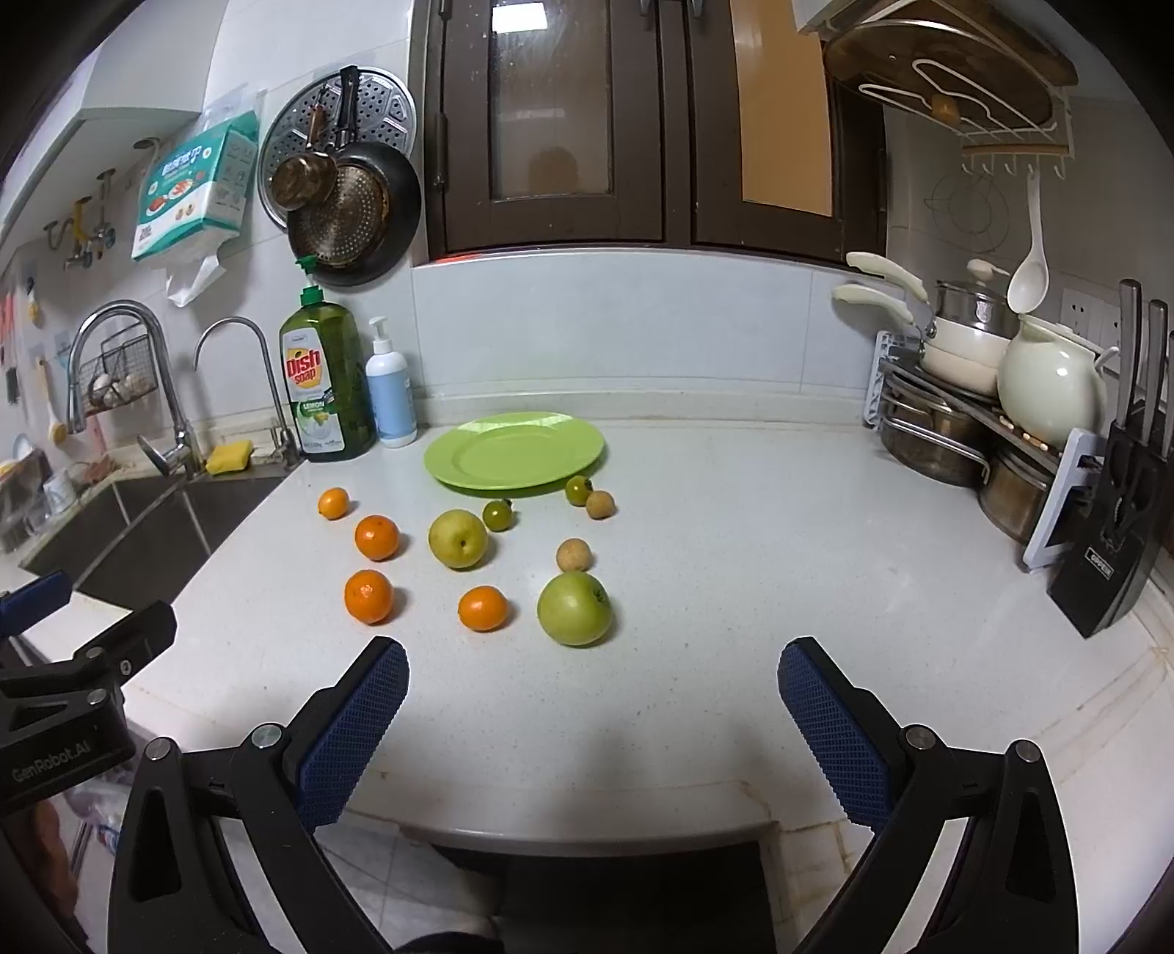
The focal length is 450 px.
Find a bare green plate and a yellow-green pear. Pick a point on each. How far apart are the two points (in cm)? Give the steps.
Bare green plate: pixel (513, 452), depth ≈ 56.7 cm
Yellow-green pear: pixel (457, 539), depth ≈ 35.6 cm
Difference in the image plane ≈ 9.5 cm
Depth difference = 56.7 − 35.6 = 21.1 cm
Total distance = √(difference in the image plane² + depth difference²) = √(9.5² + 21.1²) = 23.1 cm
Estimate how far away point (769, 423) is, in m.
0.667
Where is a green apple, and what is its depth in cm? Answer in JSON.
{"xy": [575, 608], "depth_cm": 28.4}
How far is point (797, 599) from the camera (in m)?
0.335
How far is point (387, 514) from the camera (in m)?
0.458
